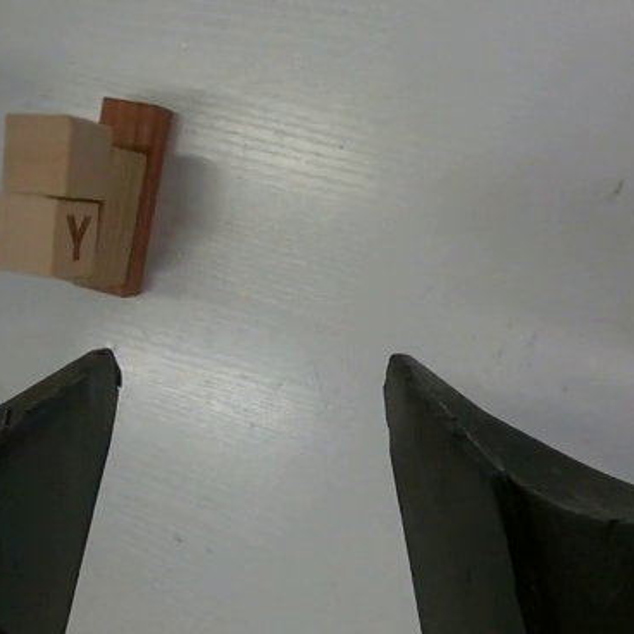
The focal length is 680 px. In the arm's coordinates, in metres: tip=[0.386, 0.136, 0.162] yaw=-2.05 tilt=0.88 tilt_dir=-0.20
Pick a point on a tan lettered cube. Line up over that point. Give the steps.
Tan lettered cube: pixel (42, 236)
Going straight down, the gripper lands at: (376, 314)
Offset right in the image: about -0.111 m
Offset up in the image: about 0.032 m
Image right, in the arm's axes = (cos(yaw), sin(yaw)) = (cos(-2.05), sin(-2.05)) = (-0.461, -0.887)
Image up, in the arm's axes = (-sin(yaw), cos(yaw)) = (0.887, -0.461)
Move = offset right * image right + offset up * image up = -0.111 * (-0.461, -0.887) + 0.032 * (0.887, -0.461) = (0.080, 0.084) m
Target = tip + move = (0.386, 0.136) + (0.080, 0.084) = (0.466, 0.220) m
Length of the move = sqrt(0.080^2 + 0.084^2) = 0.116 m
Lined up before the move (within 0.02 m)? 0.116 >= 0.02, so no
